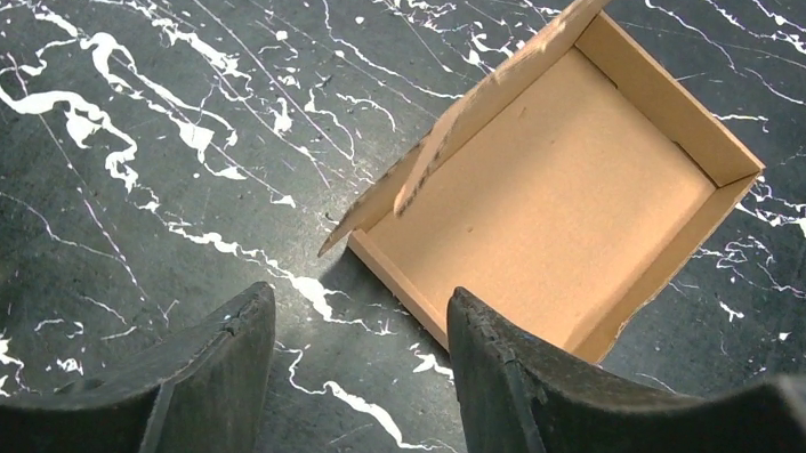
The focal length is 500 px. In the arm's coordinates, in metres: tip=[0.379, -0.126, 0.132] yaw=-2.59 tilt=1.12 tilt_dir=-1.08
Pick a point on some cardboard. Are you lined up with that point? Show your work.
Cardboard: at (573, 177)
Spot straight below the gripper: (337, 324)
Gap right in the image ≈ 0.139 m
Gap up in the image ≈ 0.087 m
Image right, in the arm's axes = (cos(yaw), sin(yaw)) = (cos(-2.59), sin(-2.59)) = (-0.852, -0.524)
Image up, in the arm's axes = (-sin(yaw), cos(yaw)) = (0.524, -0.852)
Move = gap right × image right + gap up × image up = 0.139 × (-0.852, -0.524) + 0.087 × (0.524, -0.852) = (-0.073, -0.147) m
Goal = tip + move = (0.379, -0.126) + (-0.073, -0.147) = (0.306, -0.273) m
Distance to move = √((-0.073)² + (-0.147)²) = 0.164 m
Lined up (within 0.02 m)? 0.164 ≥ 0.02, so no
